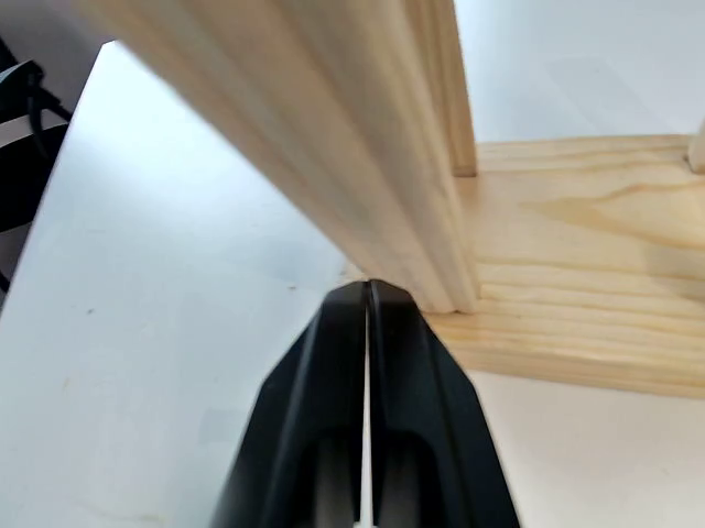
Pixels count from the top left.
[request] What is the distance between the camera and the point at (212, 393)? Use centimeters. Answer in a sentence.
[reply] In this image, the depth of the point at (212, 393) is roughly 17.4 cm.
[request] Okay, the point at (11, 317) versus the point at (223, 407): which one's closer to the camera? Answer in a sentence.
[reply] The point at (11, 317) and the point at (223, 407) differ in depth, and the closer of them is the point at (223, 407).
[request] Need the closer of the point at (47, 193) and the point at (483, 300) to the camera. Answer in a sentence.
[reply] Comparing the point at (47, 193) and the point at (483, 300), the smaller distance from the camera belongs to the point at (483, 300).
[request] Guess how far the point at (224, 395) is from the lens. Use centimeters. Answer in a sentence.
[reply] Measured from the camera, the point at (224, 395) is 17.2 cm away.
[request] does the point at (510, 352) exceed 30 cm in distance from the camera
[reply] no
[request] Next, the distance between the point at (510, 352) and the point at (47, 193). Use centimeters. Reply in plain English.
[reply] Straight-line distance, the point at (510, 352) to the point at (47, 193): 42.6 cm.
